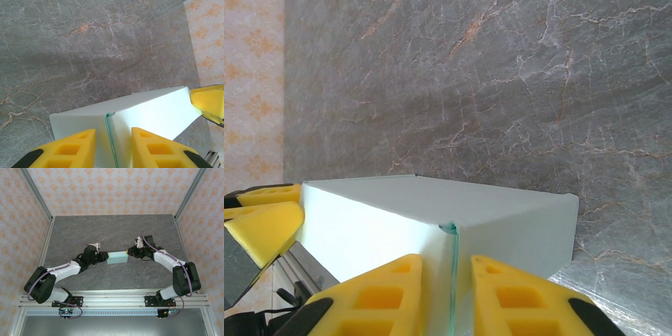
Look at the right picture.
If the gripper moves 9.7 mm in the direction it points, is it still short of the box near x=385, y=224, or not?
yes

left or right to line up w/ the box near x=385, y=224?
It's left for the box near x=385, y=224.

